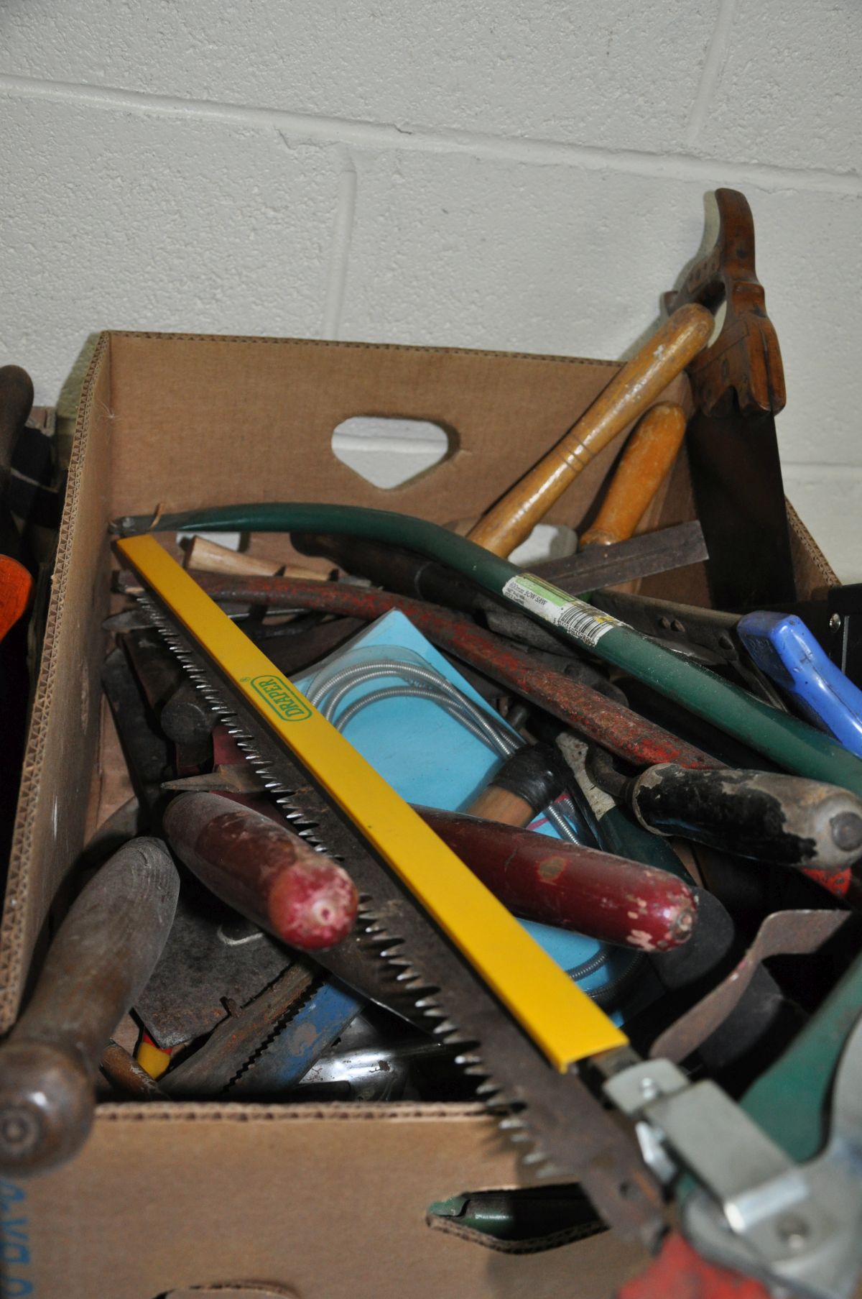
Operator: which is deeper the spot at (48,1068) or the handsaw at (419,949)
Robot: handsaw at (419,949)
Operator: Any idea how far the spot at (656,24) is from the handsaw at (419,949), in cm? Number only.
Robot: 72.0
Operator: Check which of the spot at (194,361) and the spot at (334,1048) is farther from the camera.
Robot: spot at (194,361)
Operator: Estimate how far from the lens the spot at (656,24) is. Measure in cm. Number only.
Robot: 114.7
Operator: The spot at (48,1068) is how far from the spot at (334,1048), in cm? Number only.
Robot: 29.1
